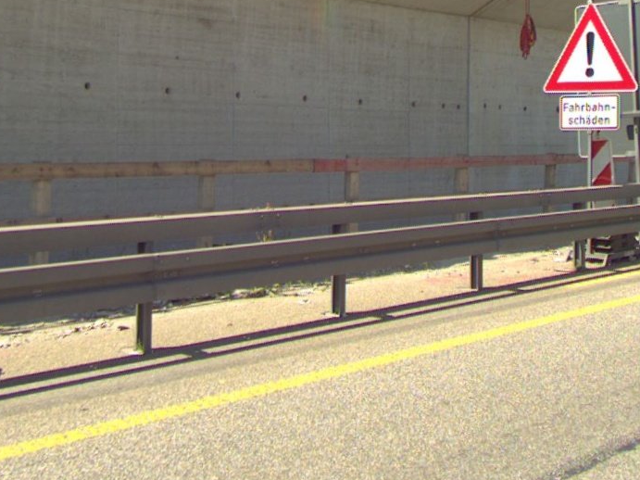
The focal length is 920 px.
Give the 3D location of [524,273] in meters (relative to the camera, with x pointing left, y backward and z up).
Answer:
(-2.16, -10.22, -0.32)

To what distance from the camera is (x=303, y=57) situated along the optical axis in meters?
12.3

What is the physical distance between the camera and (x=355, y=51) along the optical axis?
13.0 metres

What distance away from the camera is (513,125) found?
15.9m

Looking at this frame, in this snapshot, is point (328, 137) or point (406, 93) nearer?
point (328, 137)

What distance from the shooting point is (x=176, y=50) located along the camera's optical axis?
10.8m

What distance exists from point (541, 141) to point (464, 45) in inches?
104

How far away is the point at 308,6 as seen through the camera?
12277mm

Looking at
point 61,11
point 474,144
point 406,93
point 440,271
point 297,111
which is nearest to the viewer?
point 61,11

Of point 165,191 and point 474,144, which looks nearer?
point 165,191

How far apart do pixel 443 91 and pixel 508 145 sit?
1.96 metres

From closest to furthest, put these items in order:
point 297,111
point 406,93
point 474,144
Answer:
1. point 297,111
2. point 406,93
3. point 474,144

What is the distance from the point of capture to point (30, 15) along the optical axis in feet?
30.6

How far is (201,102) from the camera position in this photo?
36.3 ft

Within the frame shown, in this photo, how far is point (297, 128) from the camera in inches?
483

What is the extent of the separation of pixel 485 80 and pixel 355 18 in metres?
3.23

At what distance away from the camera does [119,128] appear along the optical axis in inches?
404

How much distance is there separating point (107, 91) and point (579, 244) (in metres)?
5.60

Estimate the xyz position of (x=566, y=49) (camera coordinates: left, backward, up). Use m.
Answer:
(-2.97, -11.34, 2.24)

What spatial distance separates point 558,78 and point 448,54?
11.1 feet

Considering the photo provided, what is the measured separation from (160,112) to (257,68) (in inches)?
64.6

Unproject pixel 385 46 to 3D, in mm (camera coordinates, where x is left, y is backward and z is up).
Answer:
(-956, -13482, 2742)
